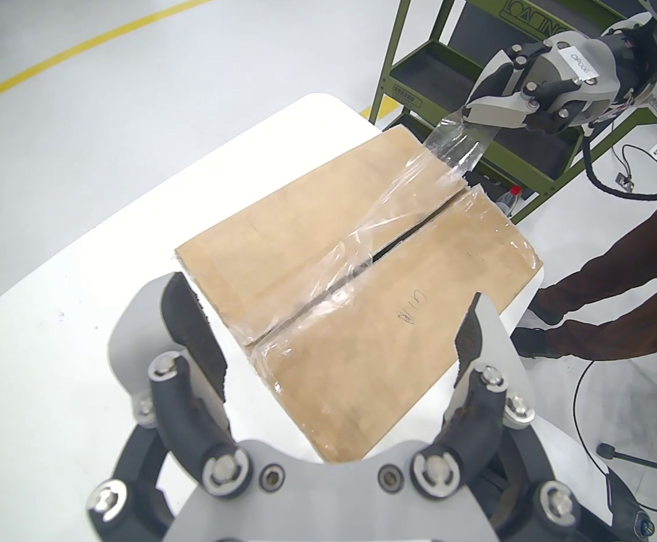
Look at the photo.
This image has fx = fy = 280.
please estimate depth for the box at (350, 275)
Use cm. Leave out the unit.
26.7

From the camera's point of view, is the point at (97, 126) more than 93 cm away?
Yes.

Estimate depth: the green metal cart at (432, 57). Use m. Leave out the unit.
1.048

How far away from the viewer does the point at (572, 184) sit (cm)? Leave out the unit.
146.3

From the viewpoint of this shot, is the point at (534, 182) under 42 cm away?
No.

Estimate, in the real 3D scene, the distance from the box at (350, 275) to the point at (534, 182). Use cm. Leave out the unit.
88.9

